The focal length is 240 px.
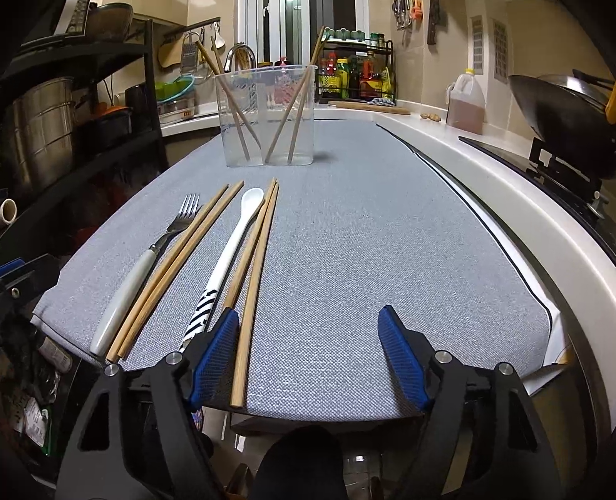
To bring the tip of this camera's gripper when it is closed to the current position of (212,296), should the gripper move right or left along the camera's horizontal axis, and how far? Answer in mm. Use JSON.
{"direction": "left", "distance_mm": 59}

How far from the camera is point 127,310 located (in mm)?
122

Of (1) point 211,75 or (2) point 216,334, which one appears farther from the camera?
(1) point 211,75

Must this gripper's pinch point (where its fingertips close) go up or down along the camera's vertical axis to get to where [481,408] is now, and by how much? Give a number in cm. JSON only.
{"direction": "down", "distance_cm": 1.7}

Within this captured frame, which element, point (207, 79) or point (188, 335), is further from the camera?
point (207, 79)

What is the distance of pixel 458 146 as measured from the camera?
29.0cm

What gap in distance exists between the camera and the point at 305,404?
3.53 inches

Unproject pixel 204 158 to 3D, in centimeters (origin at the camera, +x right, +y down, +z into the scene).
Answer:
(-20.1, -18.2, 40.2)

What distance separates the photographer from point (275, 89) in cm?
27.0

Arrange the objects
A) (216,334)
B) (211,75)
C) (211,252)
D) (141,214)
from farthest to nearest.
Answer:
(211,75), (141,214), (211,252), (216,334)

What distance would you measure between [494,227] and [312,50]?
1.41 m

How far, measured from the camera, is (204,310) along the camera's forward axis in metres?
0.13

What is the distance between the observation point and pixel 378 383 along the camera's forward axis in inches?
3.78

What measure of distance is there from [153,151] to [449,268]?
1.01m

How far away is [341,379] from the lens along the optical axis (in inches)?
3.90

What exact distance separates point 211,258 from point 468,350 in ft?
0.60

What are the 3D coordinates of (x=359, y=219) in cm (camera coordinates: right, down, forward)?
(4.6, -3.0, 20.9)

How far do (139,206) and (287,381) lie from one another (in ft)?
0.95

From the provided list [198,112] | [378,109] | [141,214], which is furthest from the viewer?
[198,112]

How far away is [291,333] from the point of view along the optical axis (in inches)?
4.71

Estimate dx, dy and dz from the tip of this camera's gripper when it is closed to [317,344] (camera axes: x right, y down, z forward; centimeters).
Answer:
(0.4, 1.0, -1.4)

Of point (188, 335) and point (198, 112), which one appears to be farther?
point (198, 112)

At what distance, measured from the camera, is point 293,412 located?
87 mm

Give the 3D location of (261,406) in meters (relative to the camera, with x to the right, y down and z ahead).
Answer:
(-0.021, 0.069, 0.088)

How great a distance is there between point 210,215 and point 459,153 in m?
0.32

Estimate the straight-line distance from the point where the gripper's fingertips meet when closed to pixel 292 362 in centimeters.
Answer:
3.0

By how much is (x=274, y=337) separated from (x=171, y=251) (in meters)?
0.12
